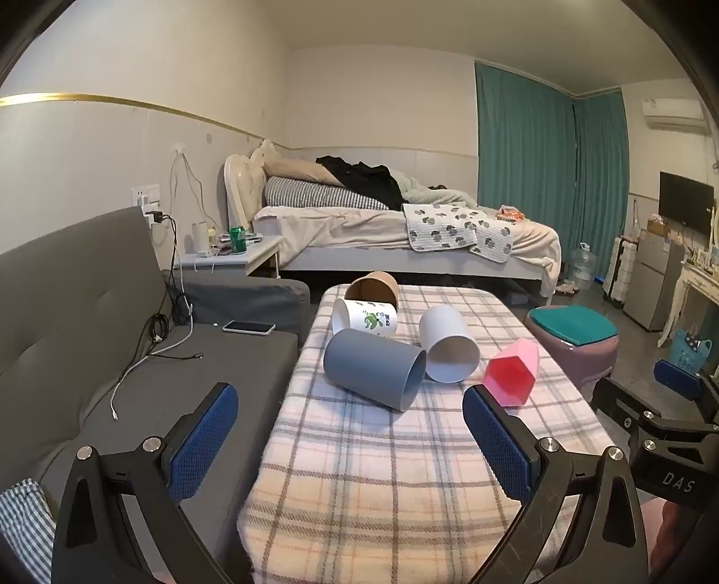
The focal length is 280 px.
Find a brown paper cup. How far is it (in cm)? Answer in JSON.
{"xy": [378, 286], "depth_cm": 44.6}
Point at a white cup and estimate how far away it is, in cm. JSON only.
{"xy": [360, 315], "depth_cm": 37.8}
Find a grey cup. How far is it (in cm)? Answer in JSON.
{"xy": [383, 369], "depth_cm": 26.8}
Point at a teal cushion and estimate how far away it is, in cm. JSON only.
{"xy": [578, 325], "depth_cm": 53.6}
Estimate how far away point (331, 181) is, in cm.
165.1
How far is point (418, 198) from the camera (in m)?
1.816
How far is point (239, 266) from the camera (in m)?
1.039
